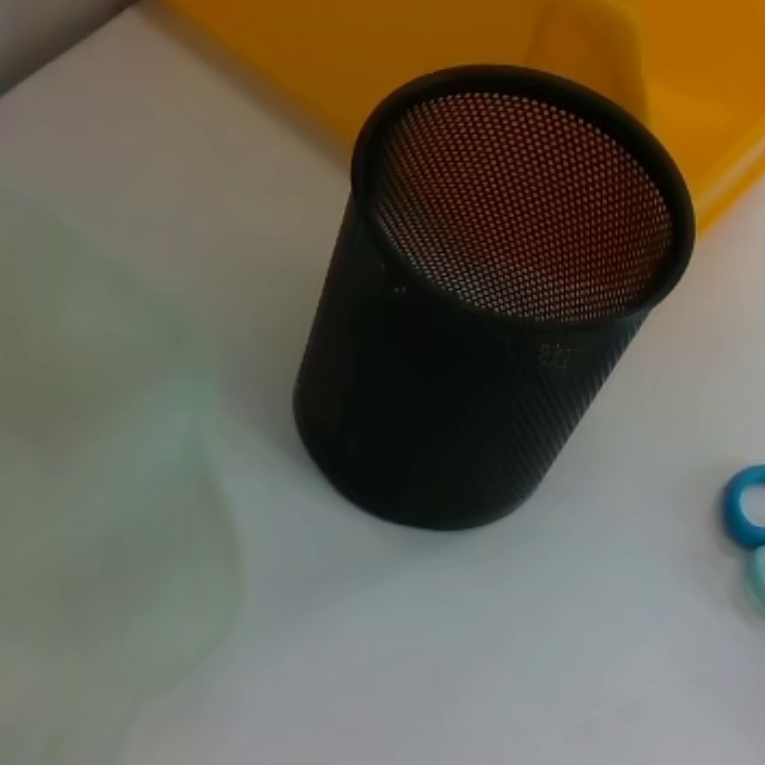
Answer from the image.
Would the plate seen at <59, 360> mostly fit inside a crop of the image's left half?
Yes.
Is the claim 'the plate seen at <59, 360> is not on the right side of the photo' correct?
Yes.
